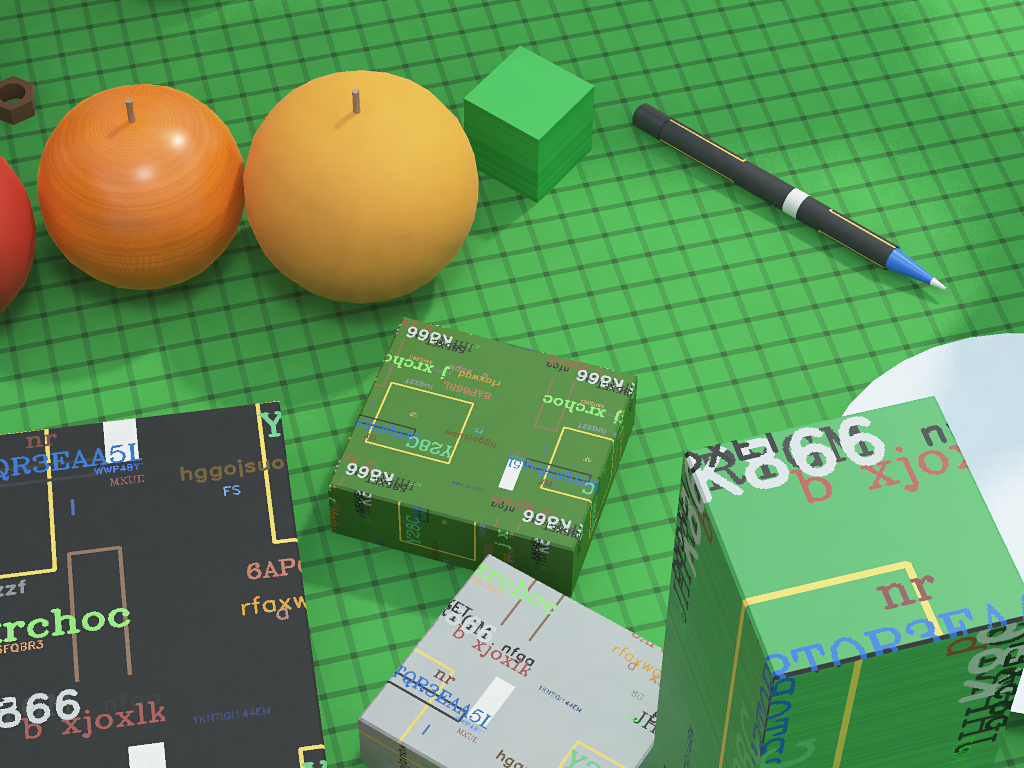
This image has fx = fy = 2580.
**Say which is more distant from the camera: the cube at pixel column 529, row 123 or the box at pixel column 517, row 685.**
The cube.

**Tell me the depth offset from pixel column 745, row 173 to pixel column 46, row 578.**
-0.132 meters.

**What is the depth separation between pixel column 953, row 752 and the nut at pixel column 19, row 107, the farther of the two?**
0.315 meters.

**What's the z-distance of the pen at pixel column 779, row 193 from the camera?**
0.965 meters.

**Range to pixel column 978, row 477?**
0.892 meters.

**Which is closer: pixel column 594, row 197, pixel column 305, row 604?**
Pixel column 305, row 604.

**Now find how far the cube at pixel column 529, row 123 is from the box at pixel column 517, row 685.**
0.237 meters.

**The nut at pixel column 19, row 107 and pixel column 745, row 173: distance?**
0.279 meters.

